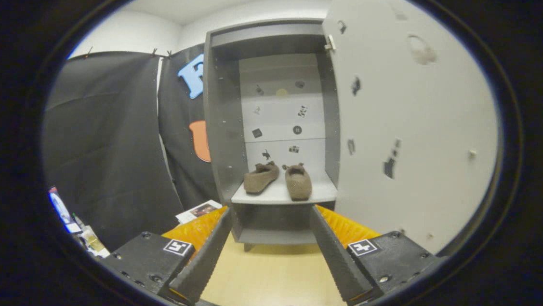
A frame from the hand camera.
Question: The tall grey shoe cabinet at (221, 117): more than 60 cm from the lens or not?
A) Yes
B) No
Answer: B) No

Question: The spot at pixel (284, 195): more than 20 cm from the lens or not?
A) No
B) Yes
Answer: B) Yes

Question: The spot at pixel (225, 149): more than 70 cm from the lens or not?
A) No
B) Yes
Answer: A) No

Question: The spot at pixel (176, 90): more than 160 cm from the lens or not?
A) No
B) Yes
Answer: A) No

